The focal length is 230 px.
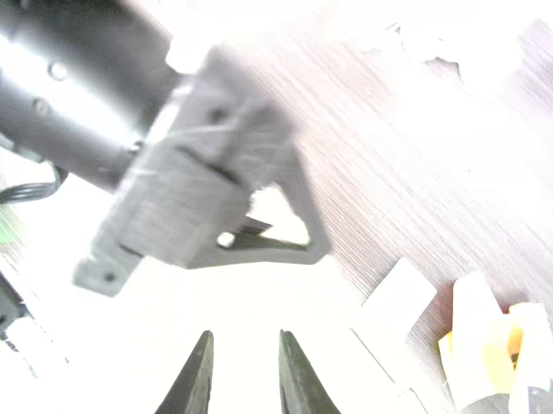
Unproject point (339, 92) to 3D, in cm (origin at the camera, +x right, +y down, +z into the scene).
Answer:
(7.8, -13.6, 30.8)

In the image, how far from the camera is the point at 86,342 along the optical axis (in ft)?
0.735

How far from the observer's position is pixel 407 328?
0.281m

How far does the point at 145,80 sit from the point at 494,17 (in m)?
0.343

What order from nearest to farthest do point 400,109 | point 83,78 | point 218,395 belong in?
1. point 83,78
2. point 218,395
3. point 400,109

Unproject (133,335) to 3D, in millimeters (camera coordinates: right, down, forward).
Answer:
(-153, 129, 233)

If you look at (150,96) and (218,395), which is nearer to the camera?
(150,96)

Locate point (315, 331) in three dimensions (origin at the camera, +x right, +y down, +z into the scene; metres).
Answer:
(0.041, 0.129, 0.264)

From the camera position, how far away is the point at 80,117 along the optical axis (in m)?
0.057

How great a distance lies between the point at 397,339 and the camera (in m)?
0.278

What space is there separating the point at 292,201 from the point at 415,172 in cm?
27.0

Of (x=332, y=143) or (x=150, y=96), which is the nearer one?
(x=150, y=96)

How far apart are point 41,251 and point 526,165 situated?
1.946 ft

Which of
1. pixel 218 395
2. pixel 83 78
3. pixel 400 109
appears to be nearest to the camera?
pixel 83 78

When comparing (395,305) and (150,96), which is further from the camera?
(395,305)

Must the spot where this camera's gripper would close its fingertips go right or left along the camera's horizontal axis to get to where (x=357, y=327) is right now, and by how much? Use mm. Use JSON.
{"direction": "right", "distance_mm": 100}

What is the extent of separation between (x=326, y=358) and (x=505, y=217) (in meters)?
0.274

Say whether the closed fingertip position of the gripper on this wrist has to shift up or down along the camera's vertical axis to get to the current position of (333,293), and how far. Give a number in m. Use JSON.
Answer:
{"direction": "down", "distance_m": 0.040}

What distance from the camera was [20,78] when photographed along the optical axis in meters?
0.051

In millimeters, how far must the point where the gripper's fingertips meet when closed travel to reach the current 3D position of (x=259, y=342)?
181

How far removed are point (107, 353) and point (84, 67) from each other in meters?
0.279

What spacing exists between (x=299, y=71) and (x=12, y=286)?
401mm

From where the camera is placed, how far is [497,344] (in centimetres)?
28.1

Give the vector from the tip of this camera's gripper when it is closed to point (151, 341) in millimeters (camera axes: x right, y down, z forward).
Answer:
(-124, 84, 141)

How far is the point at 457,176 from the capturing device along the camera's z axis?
31.8cm

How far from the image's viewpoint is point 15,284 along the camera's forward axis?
0.716ft

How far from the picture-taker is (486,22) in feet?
0.847
